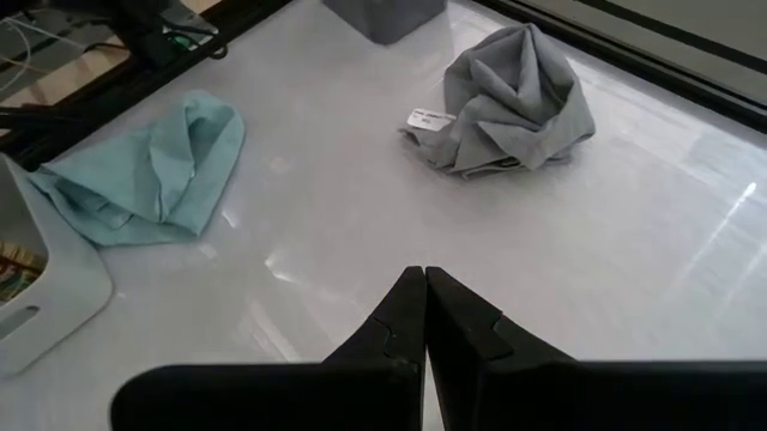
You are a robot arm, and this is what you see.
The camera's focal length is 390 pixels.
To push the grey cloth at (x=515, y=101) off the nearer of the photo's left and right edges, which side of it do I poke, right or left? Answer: left
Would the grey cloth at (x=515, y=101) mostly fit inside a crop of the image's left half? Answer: no
